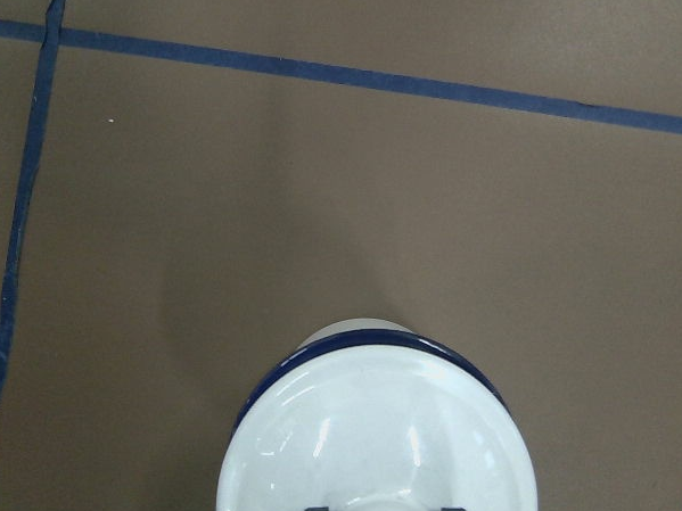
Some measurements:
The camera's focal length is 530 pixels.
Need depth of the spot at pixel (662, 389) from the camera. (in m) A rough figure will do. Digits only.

0.29

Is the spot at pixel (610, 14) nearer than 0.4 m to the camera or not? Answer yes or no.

yes

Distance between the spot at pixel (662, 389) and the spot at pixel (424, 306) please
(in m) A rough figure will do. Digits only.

0.14

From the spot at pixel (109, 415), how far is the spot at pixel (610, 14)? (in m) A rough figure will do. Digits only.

0.36

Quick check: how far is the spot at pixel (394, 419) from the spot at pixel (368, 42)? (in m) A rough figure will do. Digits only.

0.21

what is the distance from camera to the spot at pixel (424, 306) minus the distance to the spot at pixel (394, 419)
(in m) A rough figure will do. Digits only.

0.12

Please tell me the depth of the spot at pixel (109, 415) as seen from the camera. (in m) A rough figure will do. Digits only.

0.29

